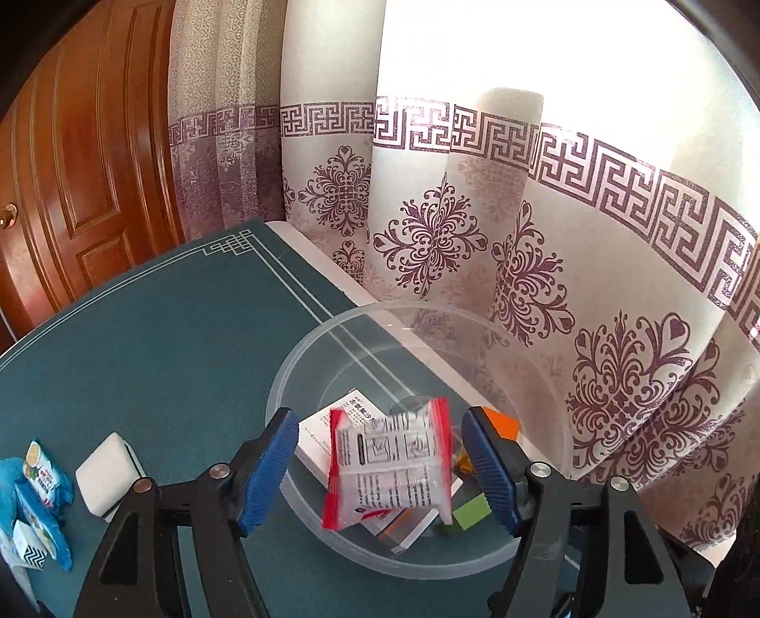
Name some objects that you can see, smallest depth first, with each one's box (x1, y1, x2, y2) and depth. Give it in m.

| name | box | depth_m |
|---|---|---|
| green block | [444, 493, 491, 535] | 0.146 |
| orange block | [482, 406, 521, 441] | 0.186 |
| clear plastic bowl | [266, 301, 570, 579] | 0.269 |

